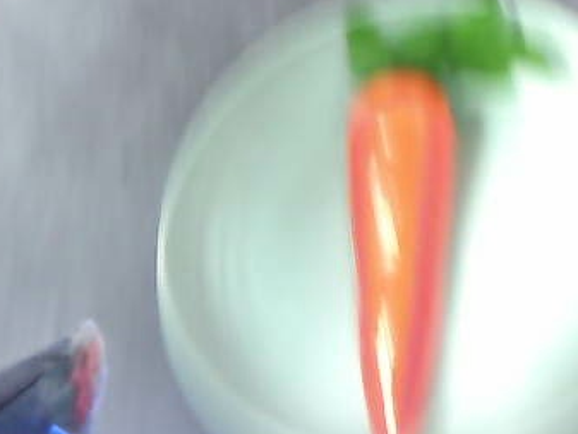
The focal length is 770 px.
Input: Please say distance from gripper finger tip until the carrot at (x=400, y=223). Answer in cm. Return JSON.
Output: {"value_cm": 14.3}
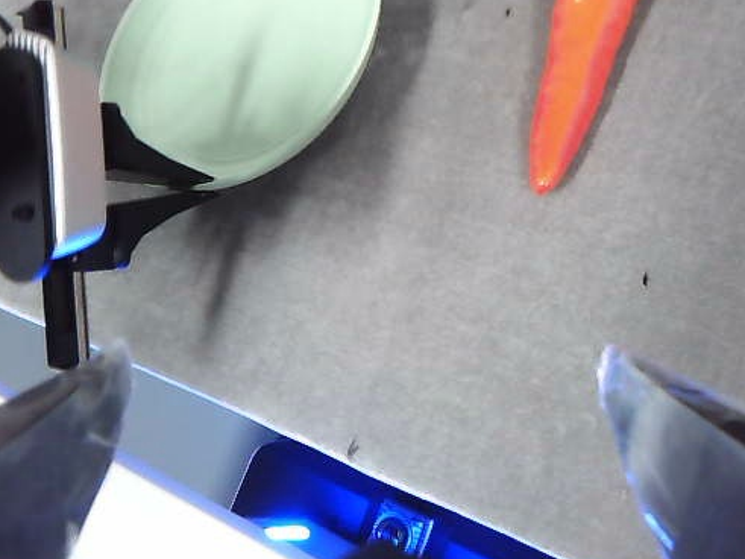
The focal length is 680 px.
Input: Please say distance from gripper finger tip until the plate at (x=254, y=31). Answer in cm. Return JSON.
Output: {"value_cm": 34.7}
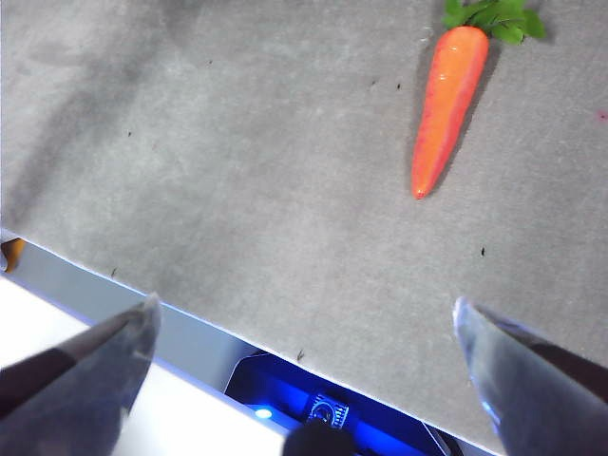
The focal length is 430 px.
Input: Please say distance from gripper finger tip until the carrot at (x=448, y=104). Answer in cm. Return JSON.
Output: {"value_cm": 25.7}
